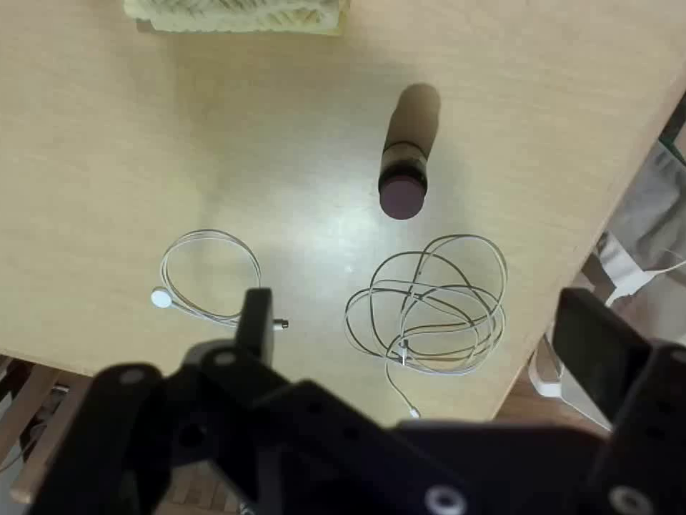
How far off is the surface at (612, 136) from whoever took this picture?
20.5 inches
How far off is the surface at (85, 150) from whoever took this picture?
22.9 inches
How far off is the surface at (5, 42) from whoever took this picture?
20.7 inches
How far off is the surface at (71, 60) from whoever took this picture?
20.9 inches
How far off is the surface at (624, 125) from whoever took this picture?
20.2 inches
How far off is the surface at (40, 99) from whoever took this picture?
21.9 inches
